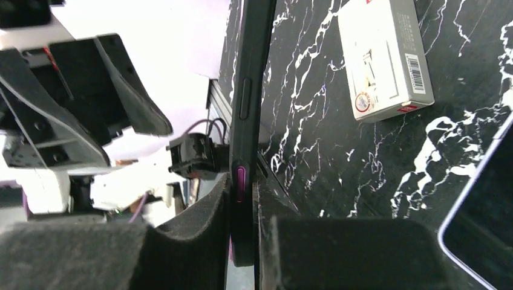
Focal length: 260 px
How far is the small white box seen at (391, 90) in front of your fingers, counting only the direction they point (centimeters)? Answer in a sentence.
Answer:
Depth-wise, along the approach, the small white box seen at (391, 90) lies in front of the fingers by 8 cm.
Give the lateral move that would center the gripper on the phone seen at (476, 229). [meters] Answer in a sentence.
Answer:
The lateral shift required before the jaws line up with the phone seen at (476, 229) is 0.15 m to the right.
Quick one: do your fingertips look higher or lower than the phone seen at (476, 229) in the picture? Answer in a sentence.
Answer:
In the picture, the fingertips appear higher than the phone seen at (476, 229).
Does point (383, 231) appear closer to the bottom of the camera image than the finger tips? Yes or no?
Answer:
Yes.
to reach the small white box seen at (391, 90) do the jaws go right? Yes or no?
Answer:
Yes
